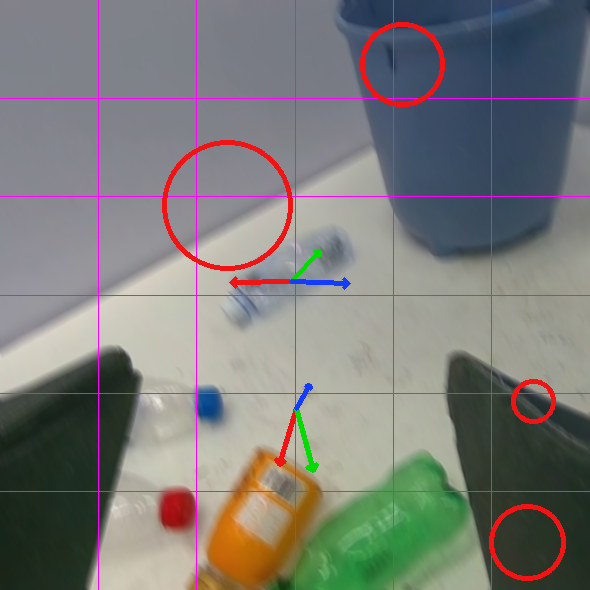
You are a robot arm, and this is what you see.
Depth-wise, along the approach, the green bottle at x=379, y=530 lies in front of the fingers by 0.03 m.
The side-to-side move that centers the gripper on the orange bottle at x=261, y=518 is 0.03 m left.
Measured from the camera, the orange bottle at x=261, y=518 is 0.38 m away.
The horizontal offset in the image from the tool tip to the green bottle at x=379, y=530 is 0.06 m right.
